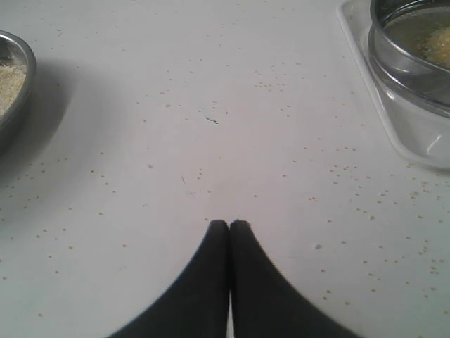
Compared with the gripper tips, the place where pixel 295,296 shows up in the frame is lower.
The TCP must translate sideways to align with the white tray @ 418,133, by 16.3 cm to the right.
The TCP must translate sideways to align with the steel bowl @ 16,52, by 21.8 cm to the left.
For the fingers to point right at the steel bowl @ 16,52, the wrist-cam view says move up.
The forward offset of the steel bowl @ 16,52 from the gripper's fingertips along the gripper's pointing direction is 27.6 cm.
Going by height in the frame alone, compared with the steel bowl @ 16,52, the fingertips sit lower.
